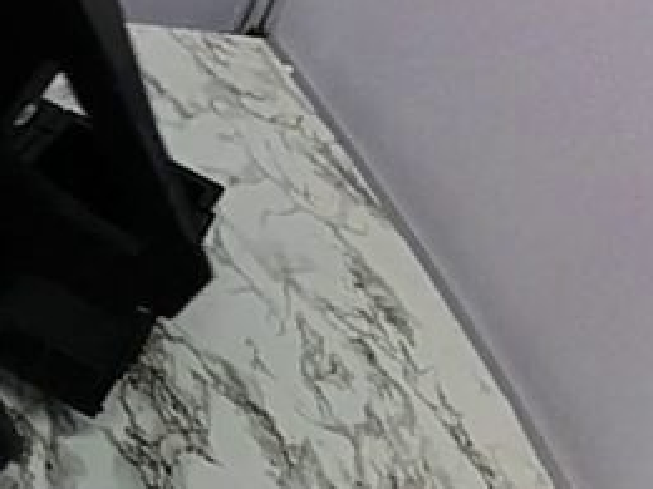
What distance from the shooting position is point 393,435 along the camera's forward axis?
1.950 ft

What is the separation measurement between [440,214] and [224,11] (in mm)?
388

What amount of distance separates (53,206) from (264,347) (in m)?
0.424

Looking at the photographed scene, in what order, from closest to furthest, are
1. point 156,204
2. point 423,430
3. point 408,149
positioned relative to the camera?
1. point 156,204
2. point 423,430
3. point 408,149

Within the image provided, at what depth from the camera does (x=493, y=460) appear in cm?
62.6

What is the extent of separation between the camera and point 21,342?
45.1cm

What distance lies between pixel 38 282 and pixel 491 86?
42.3 cm

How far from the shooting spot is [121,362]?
458 millimetres

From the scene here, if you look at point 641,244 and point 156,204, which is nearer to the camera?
point 156,204

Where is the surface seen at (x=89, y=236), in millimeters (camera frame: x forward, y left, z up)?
(182, 51, 2)

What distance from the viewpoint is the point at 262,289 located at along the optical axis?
25.25 inches

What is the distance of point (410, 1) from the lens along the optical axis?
82.1cm

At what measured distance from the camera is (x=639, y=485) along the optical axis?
0.616 metres

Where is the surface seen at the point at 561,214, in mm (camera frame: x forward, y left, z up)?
(686, -190, 27)

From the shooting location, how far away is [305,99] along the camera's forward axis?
893mm

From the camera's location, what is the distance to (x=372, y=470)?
562 mm

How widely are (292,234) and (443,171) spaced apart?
0.553ft

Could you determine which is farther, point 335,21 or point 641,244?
point 335,21

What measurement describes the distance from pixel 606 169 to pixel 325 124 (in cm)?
31.8

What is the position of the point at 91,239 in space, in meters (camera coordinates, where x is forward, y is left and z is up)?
(0.181, 0.050, 0.001)

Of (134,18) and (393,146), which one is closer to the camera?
(393,146)

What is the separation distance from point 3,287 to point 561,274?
0.427m

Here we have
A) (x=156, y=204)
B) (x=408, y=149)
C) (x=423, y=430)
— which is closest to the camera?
(x=156, y=204)
